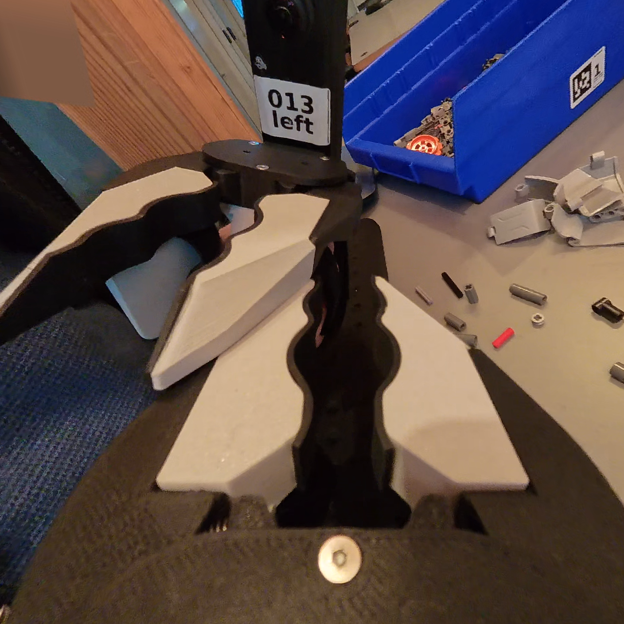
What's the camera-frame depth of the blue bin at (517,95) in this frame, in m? 0.266
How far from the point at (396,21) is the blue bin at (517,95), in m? 1.636
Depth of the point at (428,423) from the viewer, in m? 0.072
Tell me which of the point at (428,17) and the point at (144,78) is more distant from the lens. point at (144,78)
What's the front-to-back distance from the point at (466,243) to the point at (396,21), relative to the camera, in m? 1.195
